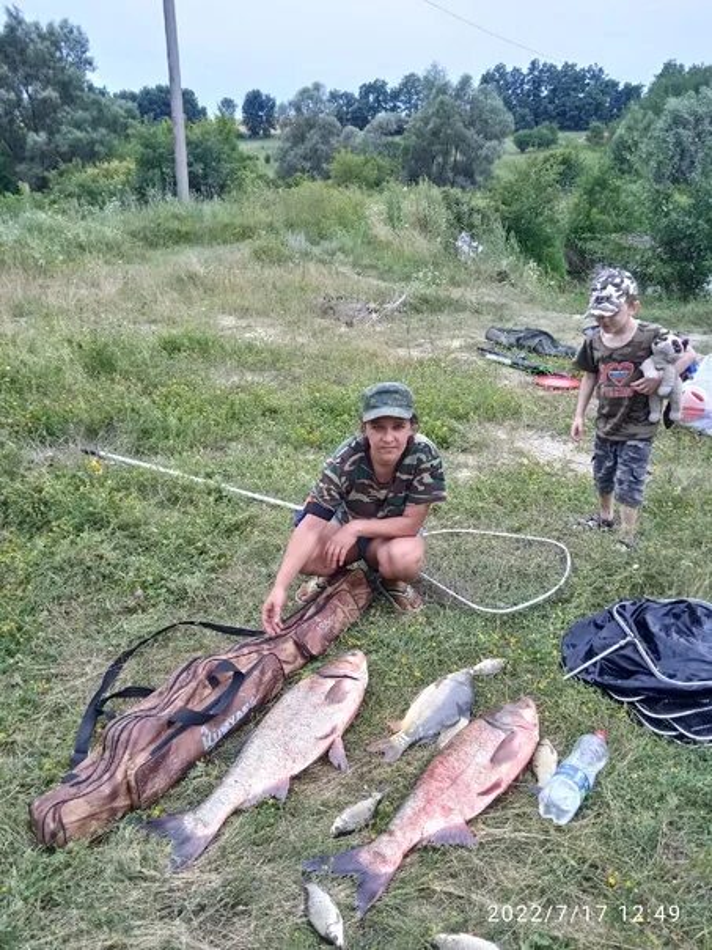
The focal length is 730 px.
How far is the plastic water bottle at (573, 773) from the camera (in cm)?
234.4
